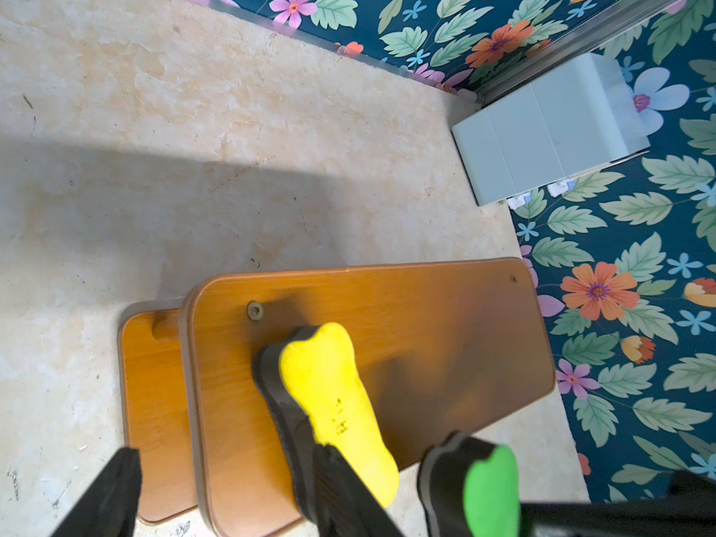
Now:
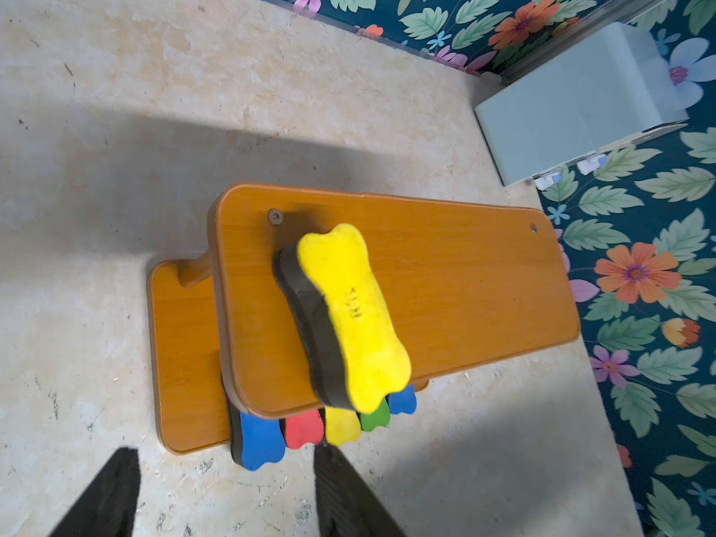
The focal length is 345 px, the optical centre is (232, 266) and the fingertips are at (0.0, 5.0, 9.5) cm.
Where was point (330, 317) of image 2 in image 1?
[315, 440]
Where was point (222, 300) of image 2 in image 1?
[197, 418]
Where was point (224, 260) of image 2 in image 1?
[199, 371]
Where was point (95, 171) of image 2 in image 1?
[58, 216]
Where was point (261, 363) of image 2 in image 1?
[240, 485]
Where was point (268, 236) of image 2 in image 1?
[247, 334]
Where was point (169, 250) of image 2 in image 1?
[143, 298]
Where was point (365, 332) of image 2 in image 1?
[351, 448]
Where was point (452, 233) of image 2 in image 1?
[437, 297]
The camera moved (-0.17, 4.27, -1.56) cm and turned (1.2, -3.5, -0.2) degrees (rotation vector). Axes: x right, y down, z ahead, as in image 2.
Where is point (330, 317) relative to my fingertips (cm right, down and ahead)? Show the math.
In image 1: (315, 440)
Lens distortion: small
With the camera's turn undone = (315, 440) rotated by (-1.2, 3.5, 0.2) degrees = (338, 453)
Parallax in y = 453 − 317 = 136 px
Pixels from centre = 453 − 266 = 187 px
Depth = (focal length × move down − pixels from centre × move ahead) ÷ parallax = (345 × 4.27 − 187 × (-1.56)) ÷ 136 = (1473.15 − (-291.72)) ÷ 136 = 1764.87 ÷ 136 = 13.0 cm
Right of the camera = (x − centre x) × depth ÷ focal length = (330 − 232) × 13.0 ÷ 345 = 3.7 cm
Down from the camera = (y − centre y) × depth ÷ focal length = (317 − 266) × 13.0 ÷ 345 = 1.9 cm
From the fingertips = (right, down, depth) − fingertips = (3.7, 1.9, 13.0) − (0.0, 5.0, 9.5) = (3.7, -3.1, 3.5) cm
Between the fingers? no
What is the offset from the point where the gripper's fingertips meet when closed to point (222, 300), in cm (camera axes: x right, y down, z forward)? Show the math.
In image 1: (197, 418)
Lens distortion: small
With the camera's turn undone = (197, 418) rotated by (-1.2, 3.5, 0.2) degrees = (217, 426)
Parallax in y = 426 − 300 = 126 px
Pixels from centre = 426 − 266 = 160 px
Depth = (focal length × move down − pixels from centre × move ahead) ÷ parallax = (345 × 4.27 − 160 × (-1.56)) ÷ 126 = (1473.15 − (-249.6)) ÷ 126 = 1722.75 ÷ 126 = 13.7 cm
Right of the camera ≈ -0.4 cm
Down from the camera ≈ 1.2 cm
From the fingertips = (right, down, depth) − fingertips = (-0.4, 1.2, 13.7) − (0.0, 5.0, 9.5) = (-0.4, -3.8, 4.2) cm
Between the fingers? no
